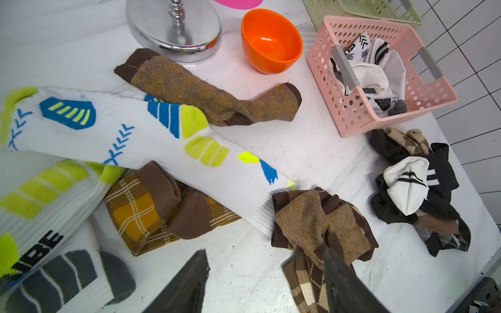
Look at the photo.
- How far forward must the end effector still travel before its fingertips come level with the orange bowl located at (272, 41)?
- Counting only the direction the gripper points, the orange bowl located at (272, 41) is ahead of the jaw tips by 333 mm.
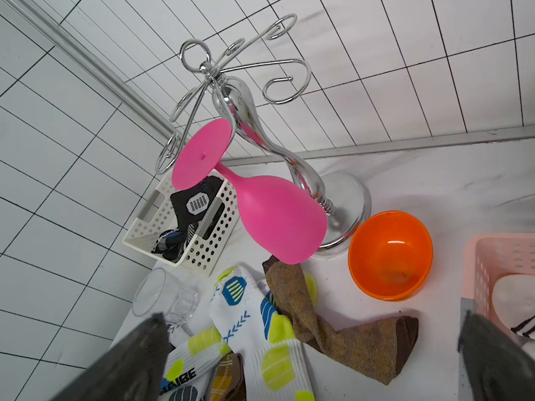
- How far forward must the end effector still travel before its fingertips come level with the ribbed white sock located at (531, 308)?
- Counting only the direction the gripper points, the ribbed white sock located at (531, 308) is ahead of the jaw tips by 154 mm.
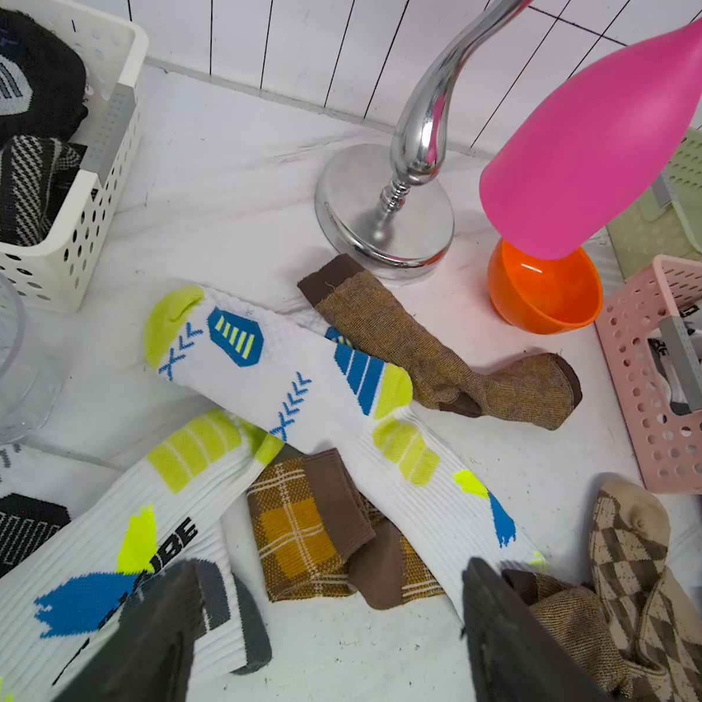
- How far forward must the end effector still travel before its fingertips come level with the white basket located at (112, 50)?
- Counting only the direction the gripper points, the white basket located at (112, 50) is ahead of the jaw tips by 325 mm.
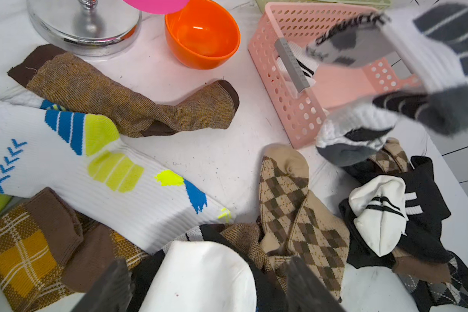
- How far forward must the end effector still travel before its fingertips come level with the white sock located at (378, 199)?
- Counting only the direction the gripper points, the white sock located at (378, 199) is ahead of the jaw tips by 199 mm.
